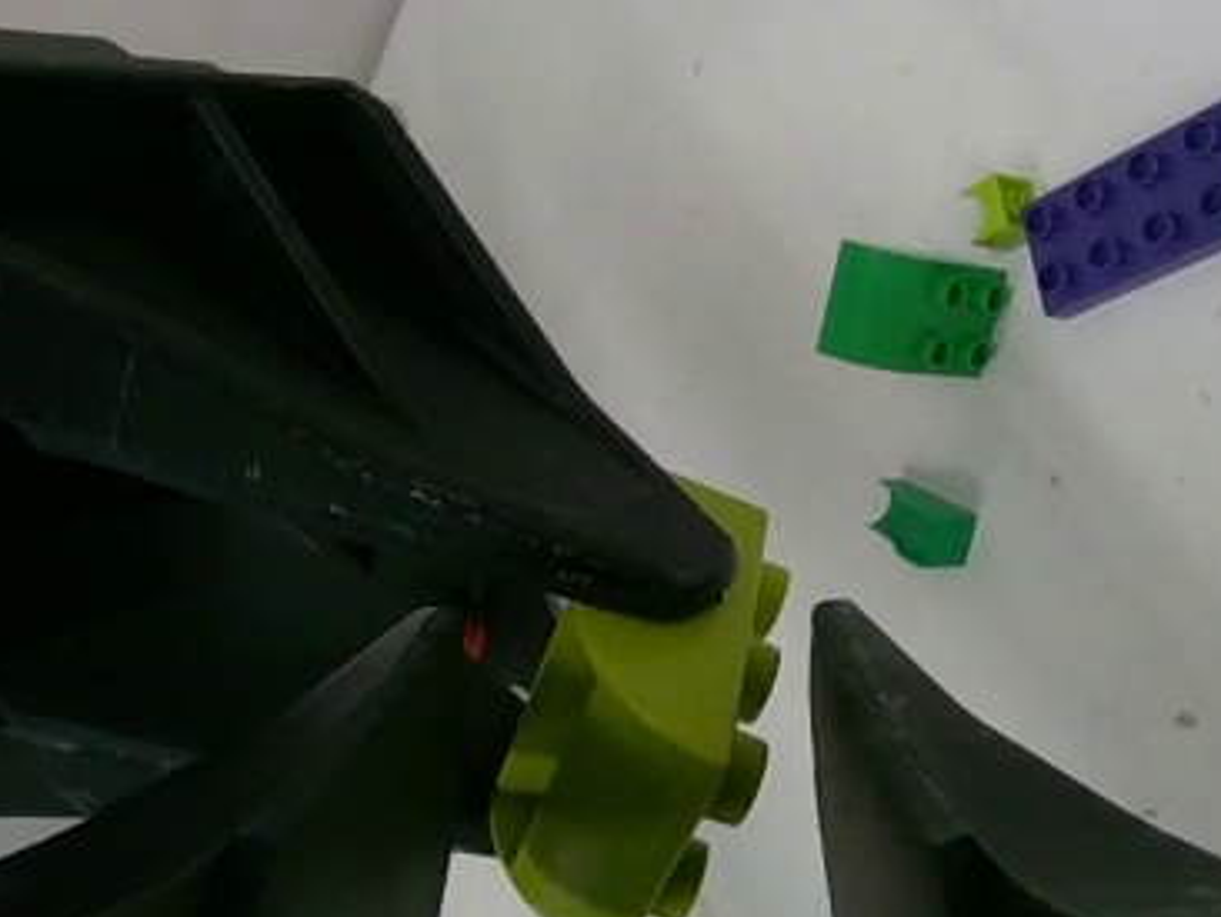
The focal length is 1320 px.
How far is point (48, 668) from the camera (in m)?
0.142
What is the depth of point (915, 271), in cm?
34.8
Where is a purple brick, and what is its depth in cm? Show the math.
Pixel: (1192, 191)
Edges: (1124, 156), (1175, 272)
Span in pixels = √((1175 - 1124)² + (272 - 156)²) = 127 px
Actual span ≈ 3.1 cm
Distance = focal length · actual span / span in pixels = 1320 · 3.1 / 127 = 32.2 cm
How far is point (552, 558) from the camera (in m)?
0.129
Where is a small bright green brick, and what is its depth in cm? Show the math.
Pixel: (902, 315)
Edges: (903, 373), (925, 258)
Span in pixels = √((925 - 903)² + (373 - 258)²) = 117 px
Actual span ≈ 3.1 cm
Distance = focal length · actual span / span in pixels = 1320 · 3.1 / 117 = 35.0 cm
